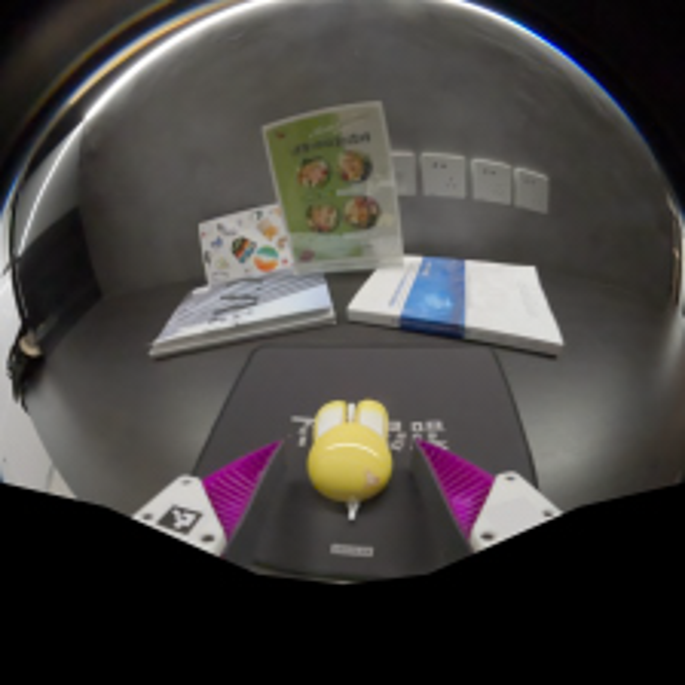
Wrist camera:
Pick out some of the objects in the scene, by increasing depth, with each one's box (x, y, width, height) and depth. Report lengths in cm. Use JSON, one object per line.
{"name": "yellow computer mouse", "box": [309, 401, 82, 119], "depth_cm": 15.0}
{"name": "black mouse pad", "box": [196, 349, 339, 232], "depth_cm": 23.6}
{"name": "white and blue book", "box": [349, 257, 214, 98], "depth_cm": 33.2}
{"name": "white wall socket", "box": [514, 168, 36, 46], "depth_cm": 37.7}
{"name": "green menu board", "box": [263, 104, 141, 168], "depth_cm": 38.4}
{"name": "white wall socket", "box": [471, 159, 43, 46], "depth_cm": 39.3}
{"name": "white and blue book", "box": [150, 272, 186, 86], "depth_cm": 41.1}
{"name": "white wall socket", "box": [391, 153, 28, 43], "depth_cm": 41.4}
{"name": "white wall socket", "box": [422, 153, 43, 46], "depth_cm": 41.5}
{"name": "white patterned card", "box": [199, 205, 95, 79], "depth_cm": 52.2}

